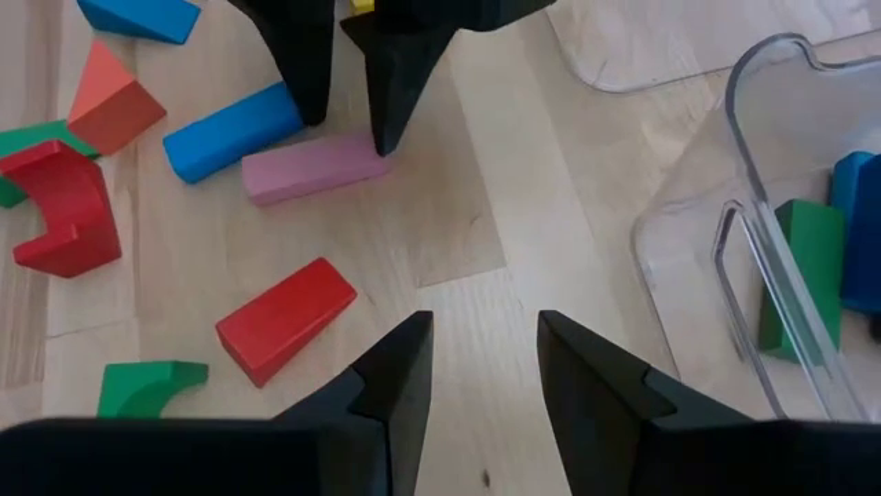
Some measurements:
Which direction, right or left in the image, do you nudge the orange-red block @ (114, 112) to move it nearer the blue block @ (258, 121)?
Right.
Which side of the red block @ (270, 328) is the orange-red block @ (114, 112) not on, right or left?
Right.
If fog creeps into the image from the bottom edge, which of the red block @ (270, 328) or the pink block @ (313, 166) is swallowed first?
The red block.
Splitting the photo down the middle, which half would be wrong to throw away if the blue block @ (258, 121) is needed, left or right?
Left.
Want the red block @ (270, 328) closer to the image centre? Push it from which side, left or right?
Left.
